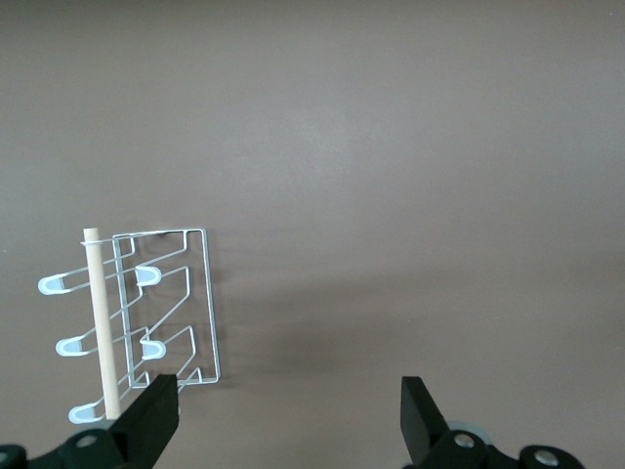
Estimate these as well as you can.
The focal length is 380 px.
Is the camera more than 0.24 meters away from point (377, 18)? yes
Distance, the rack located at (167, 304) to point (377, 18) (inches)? About 19.2 inches apart.
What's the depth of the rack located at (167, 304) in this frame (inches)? I'd estimate 21.2 inches.
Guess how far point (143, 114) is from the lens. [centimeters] Around 51.5 centimeters.
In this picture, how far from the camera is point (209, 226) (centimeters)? 52.8 centimeters from the camera.
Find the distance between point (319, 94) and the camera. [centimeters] I'd say 51.1 centimeters.
